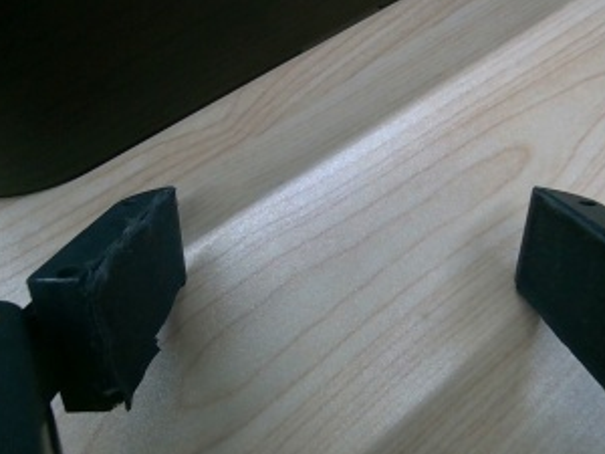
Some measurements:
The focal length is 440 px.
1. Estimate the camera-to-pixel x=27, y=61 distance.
0.084 meters
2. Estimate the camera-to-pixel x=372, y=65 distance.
0.128 meters
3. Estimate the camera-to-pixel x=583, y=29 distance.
0.132 meters
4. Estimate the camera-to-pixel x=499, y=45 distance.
0.130 meters
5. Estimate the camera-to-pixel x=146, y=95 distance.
0.107 meters
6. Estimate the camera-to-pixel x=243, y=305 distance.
0.100 meters
